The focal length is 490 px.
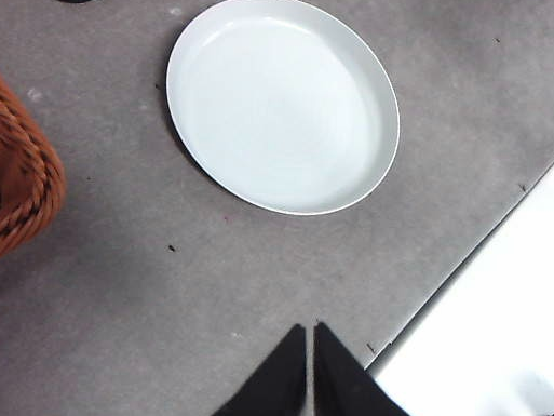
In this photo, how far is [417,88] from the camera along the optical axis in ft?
1.466

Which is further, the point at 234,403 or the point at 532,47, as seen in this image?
the point at 532,47

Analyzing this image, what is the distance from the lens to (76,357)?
30.1cm

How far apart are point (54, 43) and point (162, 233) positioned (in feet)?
0.510

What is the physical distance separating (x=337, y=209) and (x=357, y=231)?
0.094 ft

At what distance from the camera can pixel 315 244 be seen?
369 mm

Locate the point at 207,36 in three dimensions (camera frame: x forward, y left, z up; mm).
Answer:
(388, 53, 133)

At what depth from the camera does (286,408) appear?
8.6 centimetres

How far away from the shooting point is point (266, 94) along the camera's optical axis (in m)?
0.394

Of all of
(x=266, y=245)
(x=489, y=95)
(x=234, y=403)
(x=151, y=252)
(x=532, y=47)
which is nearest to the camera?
(x=234, y=403)

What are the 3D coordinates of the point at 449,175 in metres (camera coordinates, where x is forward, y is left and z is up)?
(0.426, -0.153, 0.029)

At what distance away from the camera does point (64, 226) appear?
1.060 ft

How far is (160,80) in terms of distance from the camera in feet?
1.229

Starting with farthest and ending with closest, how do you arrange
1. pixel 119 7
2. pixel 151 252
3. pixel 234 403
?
pixel 119 7 → pixel 151 252 → pixel 234 403

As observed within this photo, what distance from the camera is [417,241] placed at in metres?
0.395

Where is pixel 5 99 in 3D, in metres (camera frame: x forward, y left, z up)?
(0.274, 0.143, 0.057)

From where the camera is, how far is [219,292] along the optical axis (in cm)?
33.7

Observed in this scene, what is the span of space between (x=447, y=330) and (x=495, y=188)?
14.4cm

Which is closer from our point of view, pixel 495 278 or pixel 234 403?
pixel 234 403

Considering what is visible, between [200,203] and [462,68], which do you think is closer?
[200,203]

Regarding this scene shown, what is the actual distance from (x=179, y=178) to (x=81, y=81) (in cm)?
9.5

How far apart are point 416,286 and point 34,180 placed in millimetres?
274

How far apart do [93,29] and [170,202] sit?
0.464 ft
